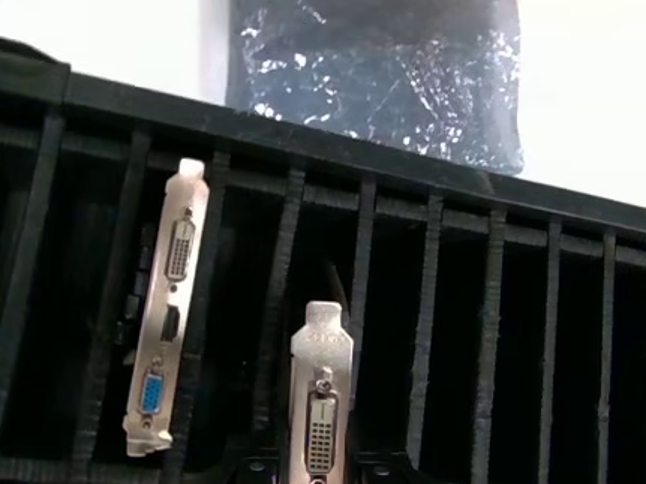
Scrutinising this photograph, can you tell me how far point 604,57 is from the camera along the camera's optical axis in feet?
1.771

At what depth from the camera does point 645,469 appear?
0.342 metres

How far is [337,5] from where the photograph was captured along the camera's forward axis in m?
0.426

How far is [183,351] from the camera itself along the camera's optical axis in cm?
24.3

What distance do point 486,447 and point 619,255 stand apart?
0.464 feet

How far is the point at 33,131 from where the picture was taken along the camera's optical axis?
0.801ft

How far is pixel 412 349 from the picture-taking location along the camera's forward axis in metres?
0.304

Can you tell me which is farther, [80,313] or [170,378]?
[80,313]

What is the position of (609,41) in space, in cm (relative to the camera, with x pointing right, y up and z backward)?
(26.2, 18.4, -54.4)

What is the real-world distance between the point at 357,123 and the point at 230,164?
0.159m

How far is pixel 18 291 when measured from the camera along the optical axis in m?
0.231

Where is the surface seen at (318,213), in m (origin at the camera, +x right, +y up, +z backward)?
(-0.003, 0.015, -0.299)

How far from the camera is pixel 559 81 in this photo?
519mm

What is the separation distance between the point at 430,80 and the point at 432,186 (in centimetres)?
16.6

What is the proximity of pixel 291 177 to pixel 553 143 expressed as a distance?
312 mm

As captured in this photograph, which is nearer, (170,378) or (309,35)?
(170,378)
